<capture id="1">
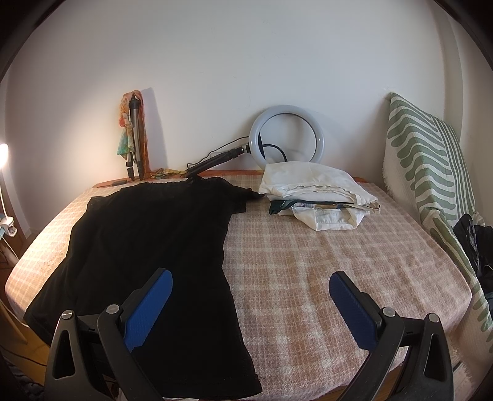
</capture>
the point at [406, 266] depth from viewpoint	10.0 inches.
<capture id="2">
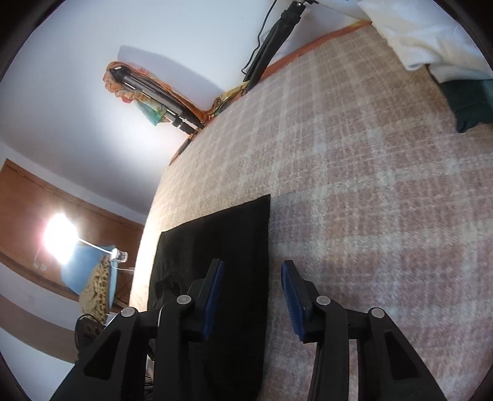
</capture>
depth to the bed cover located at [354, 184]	4.5 inches.
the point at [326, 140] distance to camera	5.6 inches.
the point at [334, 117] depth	5.7 inches.
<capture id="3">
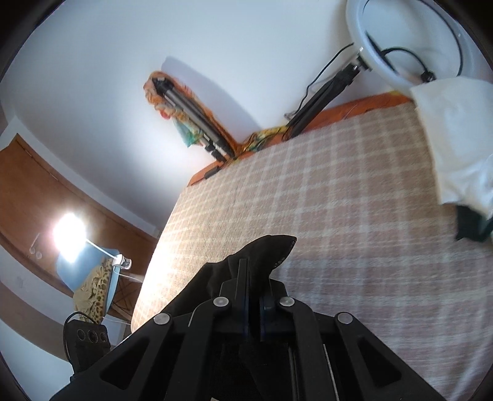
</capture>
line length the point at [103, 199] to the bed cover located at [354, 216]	67.0 inches.
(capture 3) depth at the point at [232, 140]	19.4 inches.
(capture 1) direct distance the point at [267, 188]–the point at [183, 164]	16.4 inches.
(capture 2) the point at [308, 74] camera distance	7.7 inches.
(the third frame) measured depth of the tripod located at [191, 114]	16.5 inches.
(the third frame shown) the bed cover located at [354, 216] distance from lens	8.0 inches.
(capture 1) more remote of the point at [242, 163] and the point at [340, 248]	The point at [242, 163].
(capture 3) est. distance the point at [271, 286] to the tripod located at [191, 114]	17.9 inches.
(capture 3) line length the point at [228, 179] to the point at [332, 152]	10.9 inches.
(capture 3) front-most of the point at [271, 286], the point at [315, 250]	The point at [271, 286].
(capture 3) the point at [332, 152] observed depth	11.1 inches.
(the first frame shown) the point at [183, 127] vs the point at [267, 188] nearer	The point at [267, 188].
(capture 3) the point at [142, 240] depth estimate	54.9 inches.
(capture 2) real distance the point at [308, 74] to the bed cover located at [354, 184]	7.2 inches.
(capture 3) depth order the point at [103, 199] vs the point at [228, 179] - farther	The point at [103, 199].
